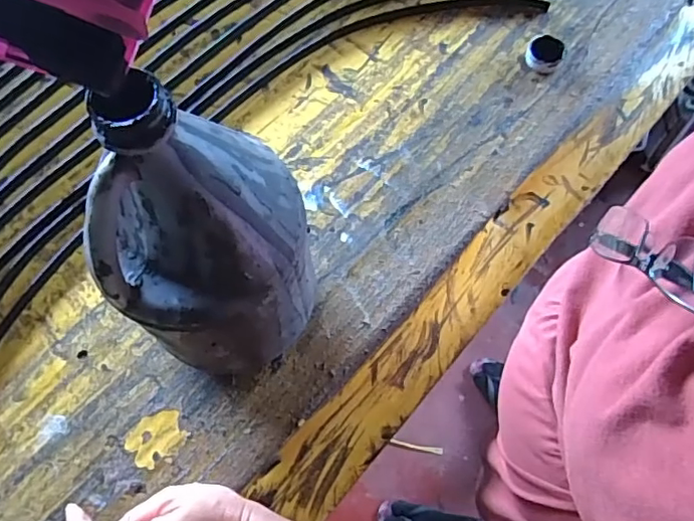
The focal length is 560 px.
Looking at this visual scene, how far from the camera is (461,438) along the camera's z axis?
1.276 m

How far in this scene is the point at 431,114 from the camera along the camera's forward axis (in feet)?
2.002

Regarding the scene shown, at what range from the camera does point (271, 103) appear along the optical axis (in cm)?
61.4

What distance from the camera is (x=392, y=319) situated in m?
0.515

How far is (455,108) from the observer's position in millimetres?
614

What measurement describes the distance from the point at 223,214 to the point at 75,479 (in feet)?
0.973

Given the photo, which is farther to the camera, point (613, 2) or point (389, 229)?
point (613, 2)

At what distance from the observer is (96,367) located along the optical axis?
0.499 m

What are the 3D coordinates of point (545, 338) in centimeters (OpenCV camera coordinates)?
(14.7, 5.8, 41.6)

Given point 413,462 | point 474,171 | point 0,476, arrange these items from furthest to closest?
point 413,462
point 474,171
point 0,476

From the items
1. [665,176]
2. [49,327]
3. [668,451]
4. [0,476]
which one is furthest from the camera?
[49,327]

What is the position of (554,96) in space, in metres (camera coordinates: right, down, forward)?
(0.230, -0.181, 0.621)

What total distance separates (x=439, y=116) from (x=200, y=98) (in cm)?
26.2

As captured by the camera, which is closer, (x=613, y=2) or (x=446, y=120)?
(x=446, y=120)

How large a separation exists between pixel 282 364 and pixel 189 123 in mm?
263

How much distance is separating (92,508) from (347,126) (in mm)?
428

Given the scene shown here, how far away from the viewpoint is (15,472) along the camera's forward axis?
18.27 inches

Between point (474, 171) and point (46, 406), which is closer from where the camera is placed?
point (46, 406)

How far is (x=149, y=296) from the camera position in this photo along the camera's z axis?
348 millimetres

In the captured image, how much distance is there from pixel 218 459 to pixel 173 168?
0.280 m

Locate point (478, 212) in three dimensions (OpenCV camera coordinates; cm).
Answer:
(13.1, -4.7, 56.0)

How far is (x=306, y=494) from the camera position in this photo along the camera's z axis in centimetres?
49.3

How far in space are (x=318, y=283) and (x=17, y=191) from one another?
32.7 cm
